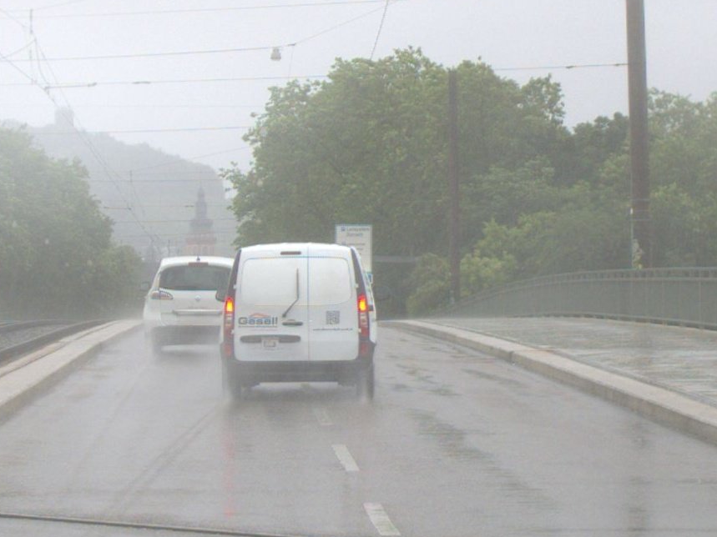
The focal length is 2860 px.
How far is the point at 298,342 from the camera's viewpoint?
3142 centimetres

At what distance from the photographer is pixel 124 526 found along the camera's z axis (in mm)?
17730

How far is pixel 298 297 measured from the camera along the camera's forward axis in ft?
103

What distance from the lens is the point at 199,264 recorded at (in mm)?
46267

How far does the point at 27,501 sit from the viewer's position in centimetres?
1976

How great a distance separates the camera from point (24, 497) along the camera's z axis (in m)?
19.6

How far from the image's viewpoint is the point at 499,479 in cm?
2165

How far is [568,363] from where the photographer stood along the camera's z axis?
39618 millimetres

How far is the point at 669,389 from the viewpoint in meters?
32.0
